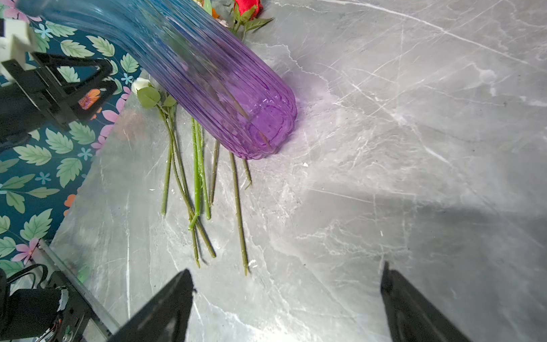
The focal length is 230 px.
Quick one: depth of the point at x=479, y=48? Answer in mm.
186 mm.
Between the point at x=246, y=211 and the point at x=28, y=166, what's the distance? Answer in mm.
683 mm.
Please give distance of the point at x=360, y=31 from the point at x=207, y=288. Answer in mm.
345 mm.
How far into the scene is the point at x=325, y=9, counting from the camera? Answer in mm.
323 mm.
